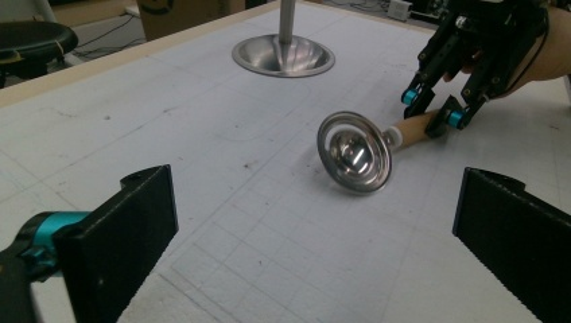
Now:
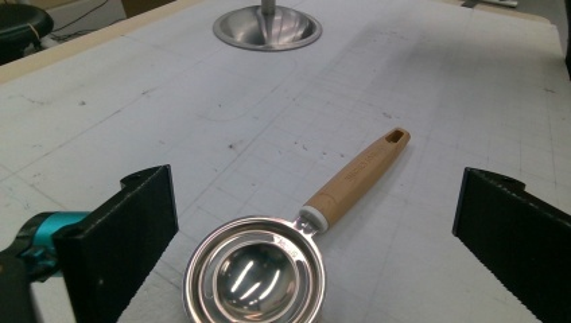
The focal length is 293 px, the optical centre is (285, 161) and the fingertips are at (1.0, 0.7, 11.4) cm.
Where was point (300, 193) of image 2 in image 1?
[312, 214]
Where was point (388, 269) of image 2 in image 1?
[396, 294]
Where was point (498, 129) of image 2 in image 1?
[505, 162]
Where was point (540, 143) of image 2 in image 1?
[546, 178]
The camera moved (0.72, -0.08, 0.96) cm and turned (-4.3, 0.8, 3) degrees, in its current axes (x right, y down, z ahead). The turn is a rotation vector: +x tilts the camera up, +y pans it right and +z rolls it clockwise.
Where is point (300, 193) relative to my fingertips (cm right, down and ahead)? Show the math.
In image 1: (312, 214)
Lens distortion: small, but there's too little parallax to triangulate reliably
Estimated depth ≈ 20.6 cm
Right of the camera = (x - centre x) * depth / focal length = (300 - 285) * 20.6 / 293 = 1.1 cm
Down from the camera = (y - centre y) * depth / focal length = (193 - 161) * 20.6 / 293 = 2.2 cm
Offset = (right, down, depth) - fingertips = (1.1, 2.2, 20.6) - (1.0, 0.7, 11.4) = (0.1, 1.5, 9.2) cm
Would closing now pinch that exact spot? no
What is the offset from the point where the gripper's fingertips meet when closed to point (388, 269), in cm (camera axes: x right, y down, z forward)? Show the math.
In image 1: (396, 294)
Lens distortion: small
With the camera's turn undone = (396, 294) rotated by (4.3, -0.8, -3) degrees = (394, 262)
Disparity in y = 262 - 269 = -7 px, too small to triangulate
Estimated depth ≈ 16.9 cm
Right of the camera = (x - centre x) * depth / focal length = (388 - 285) * 16.9 / 293 = 5.9 cm
Down from the camera = (y - centre y) * depth / focal length = (269 - 161) * 16.9 / 293 = 6.2 cm
Offset = (right, down, depth) - fingertips = (5.9, 6.2, 16.9) - (1.0, 0.7, 11.4) = (4.9, 5.5, 5.5) cm
Would closing now pinch that exact spot? no
